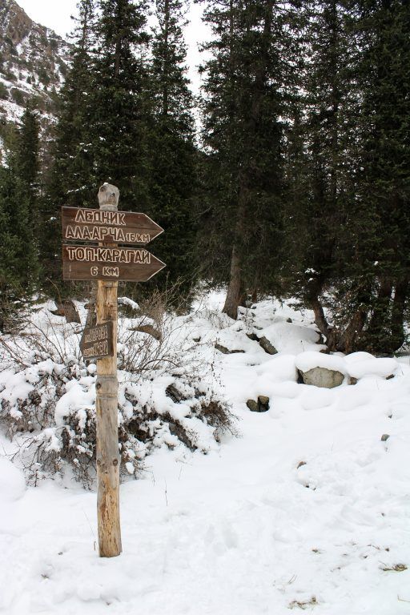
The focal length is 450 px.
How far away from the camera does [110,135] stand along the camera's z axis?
53.9 feet

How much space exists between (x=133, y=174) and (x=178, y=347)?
10.7m

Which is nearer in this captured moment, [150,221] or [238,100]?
[150,221]

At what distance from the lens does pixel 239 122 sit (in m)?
16.0

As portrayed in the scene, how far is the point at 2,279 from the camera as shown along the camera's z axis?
48.1 ft

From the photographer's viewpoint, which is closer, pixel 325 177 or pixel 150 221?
pixel 150 221

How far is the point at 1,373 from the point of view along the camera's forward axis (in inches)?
274

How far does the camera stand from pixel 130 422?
6.43m

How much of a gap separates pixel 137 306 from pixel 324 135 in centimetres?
864

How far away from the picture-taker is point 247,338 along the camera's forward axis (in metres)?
14.2

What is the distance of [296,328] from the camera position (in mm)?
14844

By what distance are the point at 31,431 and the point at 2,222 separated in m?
11.7

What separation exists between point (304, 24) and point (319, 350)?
11135mm

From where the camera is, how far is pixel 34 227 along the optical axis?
66.6 feet

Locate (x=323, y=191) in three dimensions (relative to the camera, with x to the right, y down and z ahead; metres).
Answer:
(3.75, -3.68, 14.27)

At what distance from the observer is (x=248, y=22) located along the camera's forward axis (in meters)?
15.8

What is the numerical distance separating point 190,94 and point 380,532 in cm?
1993

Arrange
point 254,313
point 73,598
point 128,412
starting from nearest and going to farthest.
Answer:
point 73,598, point 128,412, point 254,313

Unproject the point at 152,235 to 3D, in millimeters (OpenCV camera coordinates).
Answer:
(-496, -678, 4246)

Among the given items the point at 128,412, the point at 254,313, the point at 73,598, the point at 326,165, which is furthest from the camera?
the point at 254,313

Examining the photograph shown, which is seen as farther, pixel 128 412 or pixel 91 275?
pixel 128 412

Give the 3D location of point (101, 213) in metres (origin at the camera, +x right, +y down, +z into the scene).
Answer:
(-0.93, -0.84, 4.02)

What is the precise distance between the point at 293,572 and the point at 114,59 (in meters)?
17.9
